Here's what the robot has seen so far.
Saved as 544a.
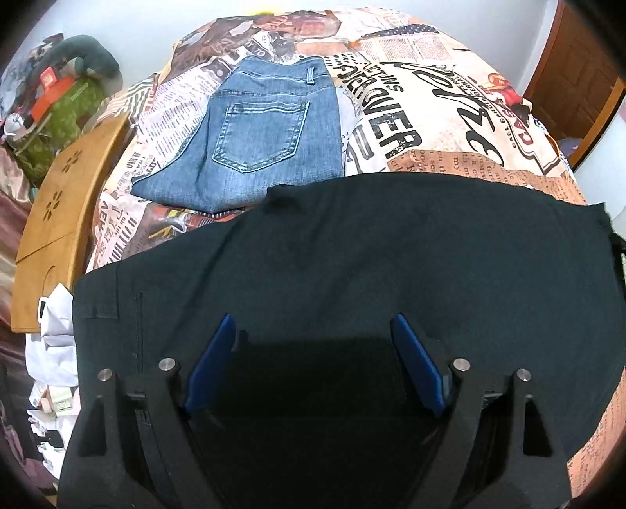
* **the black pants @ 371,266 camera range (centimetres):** 14.1
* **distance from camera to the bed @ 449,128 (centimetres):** 20.8
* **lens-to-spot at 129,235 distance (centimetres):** 19.1
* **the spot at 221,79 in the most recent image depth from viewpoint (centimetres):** 33.2
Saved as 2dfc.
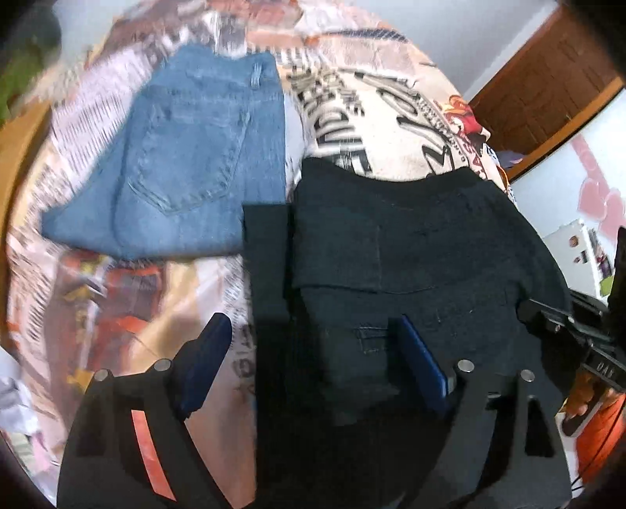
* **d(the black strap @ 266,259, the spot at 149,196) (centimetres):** 13.2
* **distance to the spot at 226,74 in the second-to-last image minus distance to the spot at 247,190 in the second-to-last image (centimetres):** 11.0
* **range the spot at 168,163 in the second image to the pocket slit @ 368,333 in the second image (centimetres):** 22.2
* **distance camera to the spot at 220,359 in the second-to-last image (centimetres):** 9.0
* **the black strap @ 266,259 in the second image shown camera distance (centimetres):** 15.1
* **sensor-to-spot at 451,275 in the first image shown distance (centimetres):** 12.0
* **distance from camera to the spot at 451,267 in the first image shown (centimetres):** 12.2
